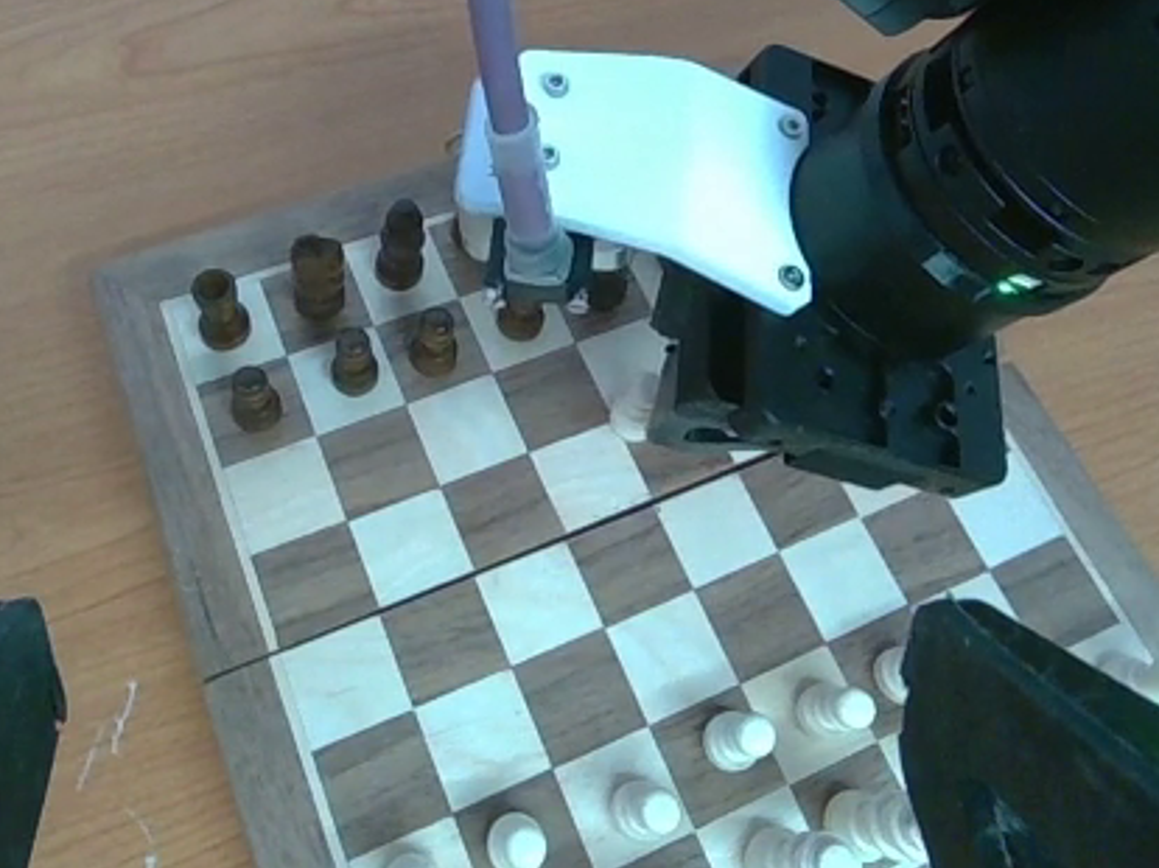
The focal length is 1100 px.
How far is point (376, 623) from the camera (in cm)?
32.2
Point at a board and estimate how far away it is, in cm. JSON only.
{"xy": [471, 606], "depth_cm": 32.7}
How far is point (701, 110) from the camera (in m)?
0.245
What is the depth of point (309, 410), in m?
0.352
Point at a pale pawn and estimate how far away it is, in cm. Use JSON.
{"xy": [877, 821], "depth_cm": 30.6}
